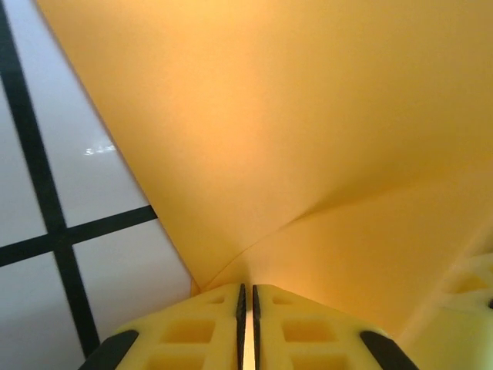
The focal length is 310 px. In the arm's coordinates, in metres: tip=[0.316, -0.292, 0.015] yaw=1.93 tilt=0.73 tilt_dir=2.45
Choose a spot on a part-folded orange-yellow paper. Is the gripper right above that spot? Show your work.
Part-folded orange-yellow paper: pixel (305, 142)
Going straight down, the gripper lands at: (247, 296)
Error right in the picture ≈ 0.013 m
Error up in the picture ≈ 0.047 m
Picture right, in the arm's axes = (cos(yaw), sin(yaw)) = (cos(1.93), sin(1.93)) = (-0.352, 0.936)
Picture up, in the arm's axes = (-sin(yaw), cos(yaw)) = (-0.936, -0.352)
Move = error right · picture right + error up · picture up = 0.013 · (-0.352, 0.936) + 0.047 · (-0.936, -0.352) = (-0.049, -0.004) m
Goal = tip + move = (0.316, -0.292) + (-0.049, -0.004) = (0.267, -0.296) m
Distance to move = √((-0.049)² + (-0.004)²) = 0.049 m
Lined up (within 0.02 m)? 0.049 ≥ 0.02, so no
